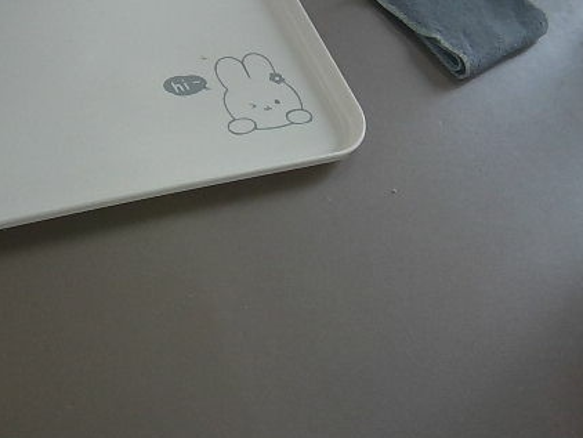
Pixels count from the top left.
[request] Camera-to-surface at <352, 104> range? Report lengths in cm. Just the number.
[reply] 42.2
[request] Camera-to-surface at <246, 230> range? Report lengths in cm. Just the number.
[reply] 36.1
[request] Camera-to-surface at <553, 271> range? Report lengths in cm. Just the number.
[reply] 41.5
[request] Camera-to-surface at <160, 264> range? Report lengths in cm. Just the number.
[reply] 33.3
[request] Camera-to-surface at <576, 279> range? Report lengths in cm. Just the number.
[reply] 41.8
